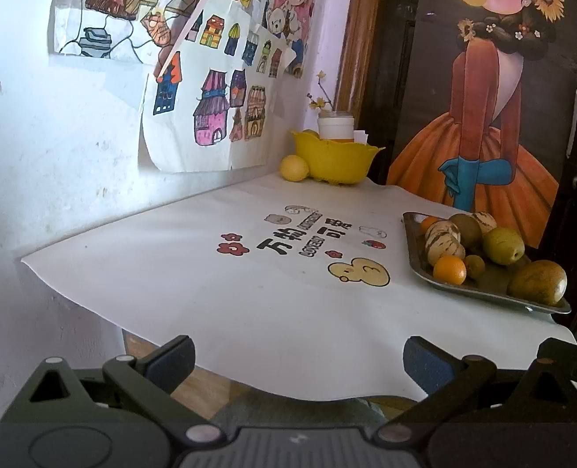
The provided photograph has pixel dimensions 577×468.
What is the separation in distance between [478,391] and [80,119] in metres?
0.342

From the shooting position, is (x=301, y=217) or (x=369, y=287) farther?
(x=301, y=217)

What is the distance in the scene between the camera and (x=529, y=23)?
691 mm

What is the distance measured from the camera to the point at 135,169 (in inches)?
13.46

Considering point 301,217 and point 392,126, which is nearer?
point 301,217

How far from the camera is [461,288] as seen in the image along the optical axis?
0.916ft

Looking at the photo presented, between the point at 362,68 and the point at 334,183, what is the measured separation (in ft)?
1.085

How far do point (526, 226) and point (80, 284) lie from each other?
3.872 ft

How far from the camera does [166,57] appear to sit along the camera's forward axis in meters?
0.326

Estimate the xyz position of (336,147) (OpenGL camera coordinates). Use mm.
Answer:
(99, 180, -655)

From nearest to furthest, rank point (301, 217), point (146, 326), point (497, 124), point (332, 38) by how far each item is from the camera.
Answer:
point (146, 326)
point (301, 217)
point (332, 38)
point (497, 124)

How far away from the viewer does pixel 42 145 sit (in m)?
0.217

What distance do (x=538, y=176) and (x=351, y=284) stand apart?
3.202ft

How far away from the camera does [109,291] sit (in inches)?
8.17

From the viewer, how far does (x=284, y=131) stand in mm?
719

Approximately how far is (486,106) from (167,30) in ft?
3.109

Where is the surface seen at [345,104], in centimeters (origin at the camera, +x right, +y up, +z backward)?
(14.6, 34.1, -79.8)

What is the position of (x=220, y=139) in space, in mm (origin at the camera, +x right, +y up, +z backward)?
(-102, 143, -475)

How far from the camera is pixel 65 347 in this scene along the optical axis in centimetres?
26.7

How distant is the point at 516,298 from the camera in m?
0.266

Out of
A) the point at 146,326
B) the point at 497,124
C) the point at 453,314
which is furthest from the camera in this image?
the point at 497,124

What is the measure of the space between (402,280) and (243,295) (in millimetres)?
160
